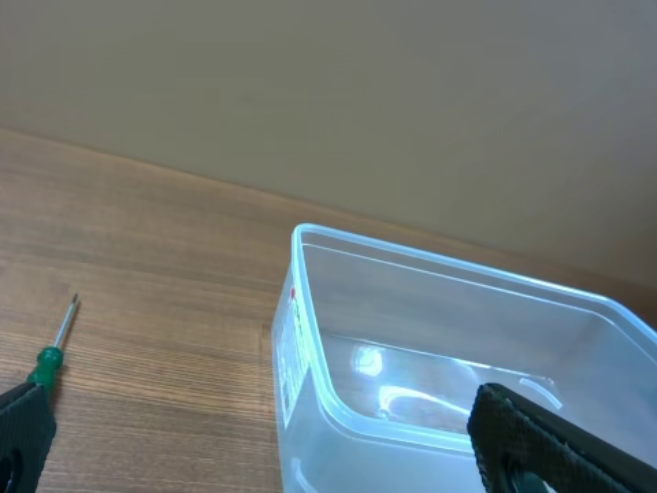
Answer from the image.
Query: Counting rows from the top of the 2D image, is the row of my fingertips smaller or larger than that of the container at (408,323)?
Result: larger
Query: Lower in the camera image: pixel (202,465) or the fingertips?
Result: pixel (202,465)
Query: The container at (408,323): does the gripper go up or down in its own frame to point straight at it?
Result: down
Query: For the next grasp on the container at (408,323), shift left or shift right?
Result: right
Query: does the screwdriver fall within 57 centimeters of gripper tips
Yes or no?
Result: yes
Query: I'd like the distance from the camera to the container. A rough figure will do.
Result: 38 centimeters
